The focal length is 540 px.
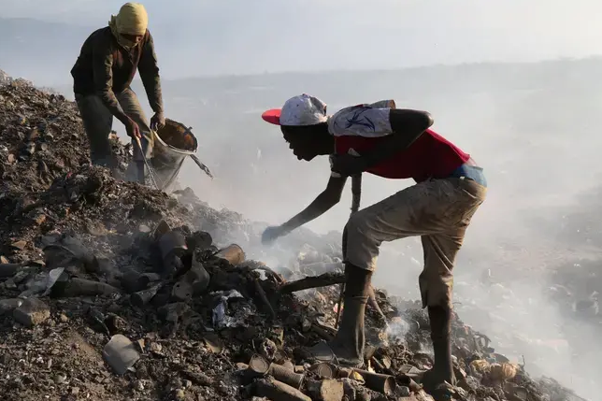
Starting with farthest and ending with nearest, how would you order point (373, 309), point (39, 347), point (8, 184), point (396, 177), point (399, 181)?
point (399, 181)
point (8, 184)
point (373, 309)
point (396, 177)
point (39, 347)

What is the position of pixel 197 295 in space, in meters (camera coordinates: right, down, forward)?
(-0.57, 0.53, 3.00)

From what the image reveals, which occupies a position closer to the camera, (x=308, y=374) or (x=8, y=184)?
(x=308, y=374)

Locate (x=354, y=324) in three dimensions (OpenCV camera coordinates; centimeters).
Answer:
(27, 62, 270)

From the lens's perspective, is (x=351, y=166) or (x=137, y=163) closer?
(x=351, y=166)

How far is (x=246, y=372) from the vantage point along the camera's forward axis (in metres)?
2.48

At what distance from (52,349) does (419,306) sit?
3.87 meters

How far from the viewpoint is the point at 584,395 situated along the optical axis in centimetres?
638

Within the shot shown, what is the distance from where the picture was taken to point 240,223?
635cm

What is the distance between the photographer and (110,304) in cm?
278

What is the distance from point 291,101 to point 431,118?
71 centimetres

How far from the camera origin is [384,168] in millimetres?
2715

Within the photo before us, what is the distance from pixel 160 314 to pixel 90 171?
163 centimetres

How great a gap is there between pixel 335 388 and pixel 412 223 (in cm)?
85

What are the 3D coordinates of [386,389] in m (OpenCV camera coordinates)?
(0.42, 0.92, 2.65)

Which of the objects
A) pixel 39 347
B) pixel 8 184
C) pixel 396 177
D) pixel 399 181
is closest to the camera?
pixel 39 347

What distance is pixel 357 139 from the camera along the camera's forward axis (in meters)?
2.57

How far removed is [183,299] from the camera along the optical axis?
2896 millimetres

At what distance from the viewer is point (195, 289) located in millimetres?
2999

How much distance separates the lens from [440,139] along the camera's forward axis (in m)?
2.65

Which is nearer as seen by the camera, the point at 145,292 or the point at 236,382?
the point at 236,382

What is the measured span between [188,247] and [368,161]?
4.77ft

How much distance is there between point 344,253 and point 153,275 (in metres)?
1.18
